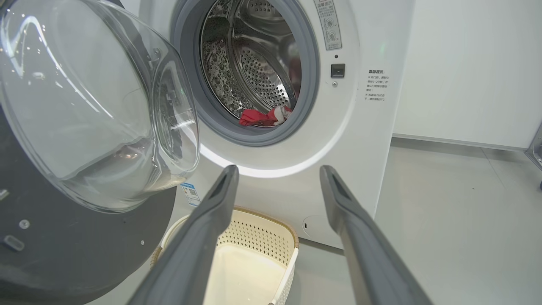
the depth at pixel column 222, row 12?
Close to 56.5 cm.
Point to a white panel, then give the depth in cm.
column 465, row 63, 66.6 cm
